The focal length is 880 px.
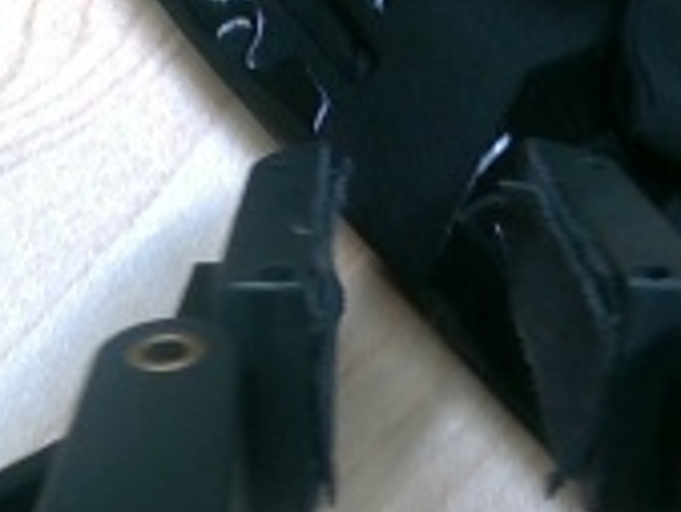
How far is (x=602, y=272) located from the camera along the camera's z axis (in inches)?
3.10

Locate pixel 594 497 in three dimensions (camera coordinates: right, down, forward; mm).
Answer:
(24, 23, 82)

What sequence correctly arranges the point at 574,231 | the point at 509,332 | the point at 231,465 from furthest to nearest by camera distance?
the point at 509,332 → the point at 574,231 → the point at 231,465

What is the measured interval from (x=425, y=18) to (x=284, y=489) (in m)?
0.07

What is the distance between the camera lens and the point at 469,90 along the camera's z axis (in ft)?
0.40

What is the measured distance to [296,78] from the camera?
11.6cm

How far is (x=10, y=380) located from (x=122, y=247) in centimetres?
2.2

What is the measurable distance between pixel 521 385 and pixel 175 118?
62mm

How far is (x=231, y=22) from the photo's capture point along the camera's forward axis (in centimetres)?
11.9

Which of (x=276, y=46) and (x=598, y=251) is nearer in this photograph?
(x=598, y=251)

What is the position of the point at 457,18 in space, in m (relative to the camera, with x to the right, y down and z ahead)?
(0.017, -0.035, 0.127)

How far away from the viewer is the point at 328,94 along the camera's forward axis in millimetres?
116

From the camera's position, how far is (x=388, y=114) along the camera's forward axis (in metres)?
0.12

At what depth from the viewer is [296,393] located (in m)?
0.08

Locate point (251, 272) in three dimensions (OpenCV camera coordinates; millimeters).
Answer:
(-8, 1, 78)

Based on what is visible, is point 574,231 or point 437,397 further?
point 437,397

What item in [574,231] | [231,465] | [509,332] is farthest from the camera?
[509,332]

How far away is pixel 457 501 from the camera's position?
0.372 feet

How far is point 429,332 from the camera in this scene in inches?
4.40

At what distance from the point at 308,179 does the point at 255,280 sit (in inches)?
0.86

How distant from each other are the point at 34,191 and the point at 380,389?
54mm
